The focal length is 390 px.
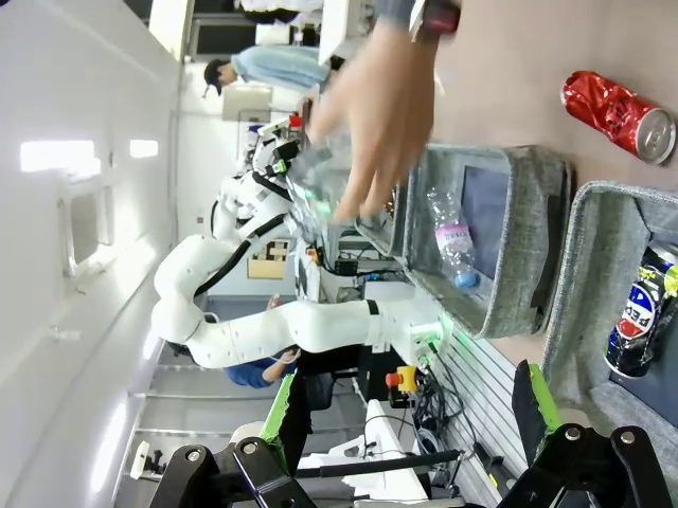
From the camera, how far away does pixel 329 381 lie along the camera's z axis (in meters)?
3.028

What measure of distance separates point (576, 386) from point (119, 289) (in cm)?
374.1

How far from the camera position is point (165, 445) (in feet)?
10.549

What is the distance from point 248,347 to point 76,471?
2293mm

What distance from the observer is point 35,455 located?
1.548 m

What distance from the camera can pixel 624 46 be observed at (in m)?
0.255

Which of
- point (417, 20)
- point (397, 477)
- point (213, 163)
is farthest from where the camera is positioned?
point (213, 163)

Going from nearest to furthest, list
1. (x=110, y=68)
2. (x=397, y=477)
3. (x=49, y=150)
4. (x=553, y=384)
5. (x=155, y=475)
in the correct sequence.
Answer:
(x=553, y=384), (x=155, y=475), (x=397, y=477), (x=49, y=150), (x=110, y=68)

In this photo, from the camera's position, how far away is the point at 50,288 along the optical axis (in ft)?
6.682

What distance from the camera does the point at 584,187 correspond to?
0.261m

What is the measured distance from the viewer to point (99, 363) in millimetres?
2693

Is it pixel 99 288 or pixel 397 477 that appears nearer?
pixel 397 477

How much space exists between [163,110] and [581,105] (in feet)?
17.692

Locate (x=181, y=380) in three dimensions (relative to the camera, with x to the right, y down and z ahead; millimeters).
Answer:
(-1713, 1292, 4013)

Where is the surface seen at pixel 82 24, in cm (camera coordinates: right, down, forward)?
(-189.7, -182.2, 204.7)

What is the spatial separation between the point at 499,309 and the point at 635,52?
0.316m

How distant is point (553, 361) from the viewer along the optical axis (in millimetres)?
321

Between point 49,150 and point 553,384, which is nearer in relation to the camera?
point 553,384

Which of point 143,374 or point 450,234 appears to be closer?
point 450,234

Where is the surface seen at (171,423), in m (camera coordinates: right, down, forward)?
(-1.643, 1.598, 3.459)

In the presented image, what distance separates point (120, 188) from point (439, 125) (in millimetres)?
3529

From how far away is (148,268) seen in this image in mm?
4221

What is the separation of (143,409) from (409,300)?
362.6 cm
